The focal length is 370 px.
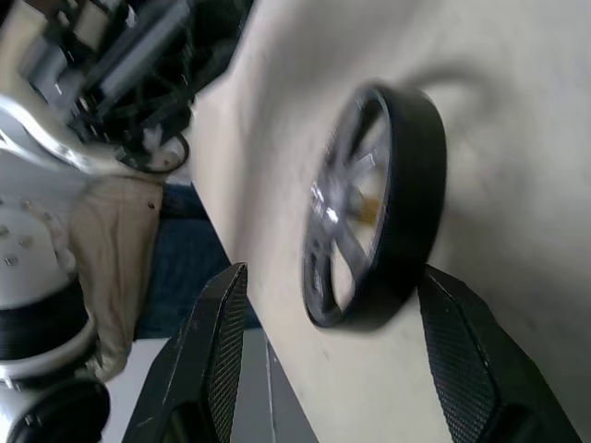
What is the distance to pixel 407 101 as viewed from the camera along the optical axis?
0.090 metres

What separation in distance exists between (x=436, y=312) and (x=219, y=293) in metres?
0.051

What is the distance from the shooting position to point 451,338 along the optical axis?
0.256ft

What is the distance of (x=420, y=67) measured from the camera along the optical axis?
0.413 feet

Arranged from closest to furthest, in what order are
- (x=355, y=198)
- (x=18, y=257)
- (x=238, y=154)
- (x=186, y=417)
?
(x=186, y=417) → (x=355, y=198) → (x=18, y=257) → (x=238, y=154)

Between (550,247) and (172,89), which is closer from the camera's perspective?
(550,247)

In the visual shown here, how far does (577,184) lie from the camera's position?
78 mm

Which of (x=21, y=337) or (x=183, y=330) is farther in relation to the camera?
(x=21, y=337)

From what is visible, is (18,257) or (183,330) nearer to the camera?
(183,330)

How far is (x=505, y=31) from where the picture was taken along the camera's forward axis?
9.6 cm

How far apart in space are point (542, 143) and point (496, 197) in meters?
0.017

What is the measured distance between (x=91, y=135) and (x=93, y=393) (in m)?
0.183

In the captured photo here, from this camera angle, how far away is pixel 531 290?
86mm

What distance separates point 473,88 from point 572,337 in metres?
0.070

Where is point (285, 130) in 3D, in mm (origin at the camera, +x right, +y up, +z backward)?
(-3, 58, -231)

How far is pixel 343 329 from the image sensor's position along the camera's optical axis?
97mm

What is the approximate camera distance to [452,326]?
0.255ft

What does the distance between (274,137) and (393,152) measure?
0.174 m

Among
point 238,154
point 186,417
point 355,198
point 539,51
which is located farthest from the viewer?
point 238,154

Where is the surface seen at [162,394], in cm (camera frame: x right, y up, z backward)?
(-2.2, -3.0, -6.2)

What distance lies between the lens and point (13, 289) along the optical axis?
19.5cm

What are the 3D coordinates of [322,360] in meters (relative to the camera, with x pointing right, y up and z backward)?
(0.015, -0.065, -0.170)

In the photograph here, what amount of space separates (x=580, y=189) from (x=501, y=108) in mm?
30
